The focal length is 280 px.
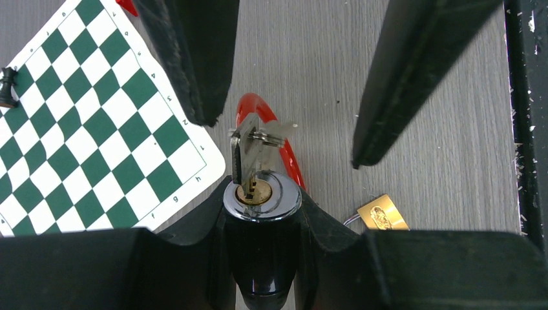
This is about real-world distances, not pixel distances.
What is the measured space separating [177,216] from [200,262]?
0.885 ft

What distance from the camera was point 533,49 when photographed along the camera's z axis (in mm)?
237

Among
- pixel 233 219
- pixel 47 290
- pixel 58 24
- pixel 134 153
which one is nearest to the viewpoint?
pixel 47 290

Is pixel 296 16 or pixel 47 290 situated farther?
pixel 296 16

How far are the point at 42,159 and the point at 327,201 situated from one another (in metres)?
0.39

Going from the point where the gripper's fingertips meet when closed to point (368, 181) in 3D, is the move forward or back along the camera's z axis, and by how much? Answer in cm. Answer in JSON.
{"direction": "forward", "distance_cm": 11.8}

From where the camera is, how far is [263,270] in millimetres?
96

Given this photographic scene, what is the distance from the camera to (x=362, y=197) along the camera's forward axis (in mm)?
268

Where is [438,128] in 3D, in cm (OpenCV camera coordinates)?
(15.0, -2.5, 25.4)

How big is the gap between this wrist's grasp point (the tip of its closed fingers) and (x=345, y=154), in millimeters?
146

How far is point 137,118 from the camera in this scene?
1.118ft

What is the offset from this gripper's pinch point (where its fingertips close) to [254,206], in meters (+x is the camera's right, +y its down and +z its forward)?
(-0.003, -0.002, -0.061)

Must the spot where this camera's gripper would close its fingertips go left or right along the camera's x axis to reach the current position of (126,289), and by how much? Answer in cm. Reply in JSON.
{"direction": "left", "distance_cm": 1.7}

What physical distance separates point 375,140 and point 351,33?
25.4 centimetres

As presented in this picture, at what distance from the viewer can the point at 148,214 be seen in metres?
0.33

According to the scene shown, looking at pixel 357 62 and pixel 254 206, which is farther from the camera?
pixel 357 62

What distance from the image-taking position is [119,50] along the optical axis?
1.163ft

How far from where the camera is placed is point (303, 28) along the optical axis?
11.54 inches

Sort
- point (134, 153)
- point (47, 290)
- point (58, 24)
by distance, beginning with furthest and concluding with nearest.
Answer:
1. point (58, 24)
2. point (134, 153)
3. point (47, 290)

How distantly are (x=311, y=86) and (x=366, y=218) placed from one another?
140mm

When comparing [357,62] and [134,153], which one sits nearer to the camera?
[357,62]

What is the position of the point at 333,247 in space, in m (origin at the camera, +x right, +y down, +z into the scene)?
(0.015, 0.023, 0.069)

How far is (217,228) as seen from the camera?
0.296 ft

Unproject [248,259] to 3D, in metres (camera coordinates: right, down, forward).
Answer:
(-0.009, 0.035, 0.093)

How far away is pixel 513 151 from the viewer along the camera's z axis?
237 millimetres

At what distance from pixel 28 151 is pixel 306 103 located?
0.39 meters

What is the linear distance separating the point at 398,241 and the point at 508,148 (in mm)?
271
